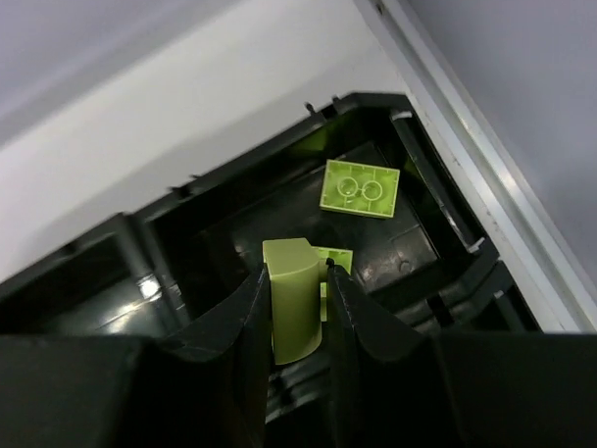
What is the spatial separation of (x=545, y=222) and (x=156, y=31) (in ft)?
1.097

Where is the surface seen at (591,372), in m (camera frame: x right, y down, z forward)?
(0.024, 0.012, 0.031)

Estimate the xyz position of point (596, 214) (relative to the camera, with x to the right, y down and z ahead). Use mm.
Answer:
(193, -6, 246)

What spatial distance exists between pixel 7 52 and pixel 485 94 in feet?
1.162

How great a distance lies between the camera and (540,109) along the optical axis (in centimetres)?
24.2

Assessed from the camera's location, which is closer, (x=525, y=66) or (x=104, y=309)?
(x=525, y=66)

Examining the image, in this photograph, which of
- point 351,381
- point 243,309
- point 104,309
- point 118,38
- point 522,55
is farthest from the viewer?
point 118,38

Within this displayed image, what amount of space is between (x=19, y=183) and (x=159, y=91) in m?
0.133

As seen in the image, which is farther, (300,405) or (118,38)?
(118,38)

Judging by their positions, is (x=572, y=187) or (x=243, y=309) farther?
(x=572, y=187)

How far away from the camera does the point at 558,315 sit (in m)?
0.264

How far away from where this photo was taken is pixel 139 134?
0.971 ft

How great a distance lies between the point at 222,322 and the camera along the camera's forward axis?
8.9 cm

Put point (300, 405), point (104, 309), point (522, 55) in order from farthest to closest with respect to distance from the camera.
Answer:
point (104, 309), point (522, 55), point (300, 405)

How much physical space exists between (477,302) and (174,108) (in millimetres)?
248

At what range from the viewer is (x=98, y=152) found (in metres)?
0.298

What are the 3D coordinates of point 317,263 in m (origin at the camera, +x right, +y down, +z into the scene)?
(0.007, 0.014, 0.136)

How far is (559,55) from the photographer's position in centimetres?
20.7

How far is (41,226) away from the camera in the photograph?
29.8cm

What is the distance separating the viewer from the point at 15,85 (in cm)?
30.8

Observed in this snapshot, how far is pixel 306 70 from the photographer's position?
28.7 centimetres

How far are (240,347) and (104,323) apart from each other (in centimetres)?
25.1

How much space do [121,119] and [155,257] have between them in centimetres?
15.1
